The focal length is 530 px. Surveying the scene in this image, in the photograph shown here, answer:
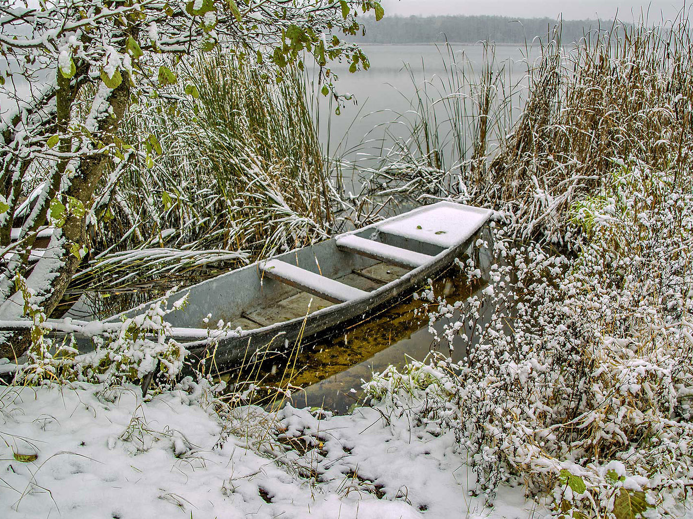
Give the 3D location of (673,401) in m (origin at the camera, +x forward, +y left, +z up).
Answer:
(1.48, -0.91, -0.39)

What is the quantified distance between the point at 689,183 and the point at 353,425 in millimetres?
2502

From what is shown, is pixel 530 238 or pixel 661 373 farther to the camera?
pixel 530 238

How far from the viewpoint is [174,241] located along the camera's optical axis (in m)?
3.55

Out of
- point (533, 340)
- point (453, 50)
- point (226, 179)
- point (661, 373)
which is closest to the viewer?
point (661, 373)

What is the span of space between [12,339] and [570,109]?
4.01 meters

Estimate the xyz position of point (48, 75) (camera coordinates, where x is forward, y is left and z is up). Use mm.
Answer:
(1935, 1086, 673)

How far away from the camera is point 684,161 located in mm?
3417

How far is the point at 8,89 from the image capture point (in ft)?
6.08

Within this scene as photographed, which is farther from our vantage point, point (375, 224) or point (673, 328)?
point (375, 224)

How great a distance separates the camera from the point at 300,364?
2622 mm

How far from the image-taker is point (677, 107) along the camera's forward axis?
12.5ft

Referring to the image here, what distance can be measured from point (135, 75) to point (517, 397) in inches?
66.3

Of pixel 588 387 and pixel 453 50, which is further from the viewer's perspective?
pixel 453 50

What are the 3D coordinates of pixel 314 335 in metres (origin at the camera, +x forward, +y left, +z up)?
(2.59, 0.16, -0.37)

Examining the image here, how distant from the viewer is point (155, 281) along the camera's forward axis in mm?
2948

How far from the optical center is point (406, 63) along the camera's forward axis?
5041 mm

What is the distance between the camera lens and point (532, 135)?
434 centimetres

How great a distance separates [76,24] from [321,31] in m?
0.93

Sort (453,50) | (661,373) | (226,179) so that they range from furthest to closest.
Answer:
1. (453,50)
2. (226,179)
3. (661,373)

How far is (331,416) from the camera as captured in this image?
2236 mm

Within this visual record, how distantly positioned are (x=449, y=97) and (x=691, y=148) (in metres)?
1.97

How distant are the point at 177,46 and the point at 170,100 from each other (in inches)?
16.0
